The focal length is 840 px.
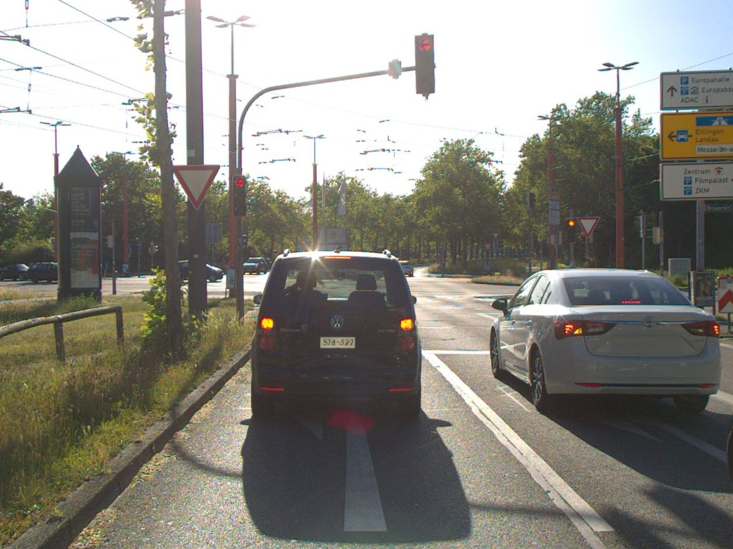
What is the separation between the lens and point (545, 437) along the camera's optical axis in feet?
24.8

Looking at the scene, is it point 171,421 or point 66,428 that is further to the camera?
point 171,421

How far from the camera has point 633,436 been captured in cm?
772

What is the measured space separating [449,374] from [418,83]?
22.9 feet

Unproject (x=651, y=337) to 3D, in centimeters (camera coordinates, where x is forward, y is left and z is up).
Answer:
(826, -276, -59)

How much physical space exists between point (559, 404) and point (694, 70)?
16.6m

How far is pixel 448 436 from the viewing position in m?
7.76

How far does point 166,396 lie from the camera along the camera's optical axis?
8452mm

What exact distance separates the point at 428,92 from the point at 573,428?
33.4ft

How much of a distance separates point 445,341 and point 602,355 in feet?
28.0

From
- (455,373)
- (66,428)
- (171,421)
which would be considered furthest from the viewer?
(455,373)

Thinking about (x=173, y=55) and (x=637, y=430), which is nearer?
(x=637, y=430)

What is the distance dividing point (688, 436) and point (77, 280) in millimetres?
25376

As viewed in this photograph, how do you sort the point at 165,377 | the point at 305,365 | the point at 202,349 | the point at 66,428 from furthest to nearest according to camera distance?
the point at 202,349 → the point at 165,377 → the point at 305,365 → the point at 66,428

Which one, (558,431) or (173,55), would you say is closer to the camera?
(558,431)

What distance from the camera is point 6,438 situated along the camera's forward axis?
632 centimetres

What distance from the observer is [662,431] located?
787 cm

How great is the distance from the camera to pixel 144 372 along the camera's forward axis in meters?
9.60

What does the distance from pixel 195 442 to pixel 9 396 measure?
1.73 m

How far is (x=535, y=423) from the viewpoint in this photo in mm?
8224

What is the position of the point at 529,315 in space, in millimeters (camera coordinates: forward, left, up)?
(9723, -1866, -450)

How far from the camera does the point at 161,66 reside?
1211 cm

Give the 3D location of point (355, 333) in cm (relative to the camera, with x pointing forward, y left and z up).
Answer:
(806, 11, -54)
